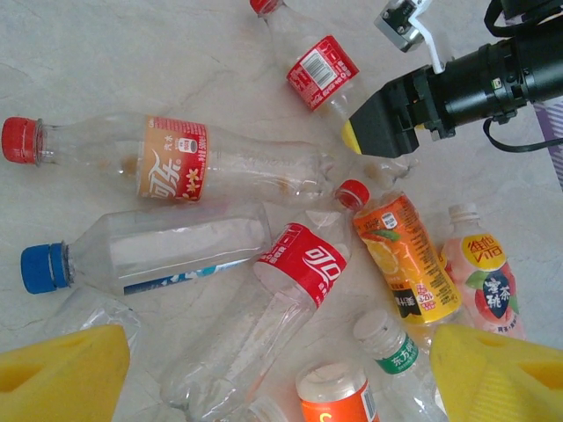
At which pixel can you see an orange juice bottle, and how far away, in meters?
(405,265), 0.327 meters

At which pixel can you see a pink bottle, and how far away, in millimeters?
(488,281), 359 millimeters

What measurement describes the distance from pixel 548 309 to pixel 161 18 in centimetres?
62.4

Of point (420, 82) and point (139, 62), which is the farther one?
point (139, 62)

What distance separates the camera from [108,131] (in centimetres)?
23.8

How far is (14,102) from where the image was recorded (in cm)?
25.9

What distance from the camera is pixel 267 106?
360 mm

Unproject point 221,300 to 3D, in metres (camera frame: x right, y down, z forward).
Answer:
(-0.047, 0.075, 0.293)

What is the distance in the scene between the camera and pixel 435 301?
323 millimetres

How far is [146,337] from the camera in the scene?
0.261m

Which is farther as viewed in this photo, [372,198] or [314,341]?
[372,198]

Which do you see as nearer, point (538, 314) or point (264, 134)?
point (264, 134)

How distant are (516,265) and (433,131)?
0.316m

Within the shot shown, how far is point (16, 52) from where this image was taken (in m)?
0.268

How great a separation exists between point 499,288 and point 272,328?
25.6cm

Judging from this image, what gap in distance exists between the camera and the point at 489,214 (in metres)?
0.484

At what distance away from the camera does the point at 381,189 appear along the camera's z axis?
39.3 cm

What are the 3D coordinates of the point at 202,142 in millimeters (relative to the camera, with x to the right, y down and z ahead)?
(-53, -50, 250)

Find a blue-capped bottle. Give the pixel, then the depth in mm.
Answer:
(168, 251), 233 mm

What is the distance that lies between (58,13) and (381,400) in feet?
1.501
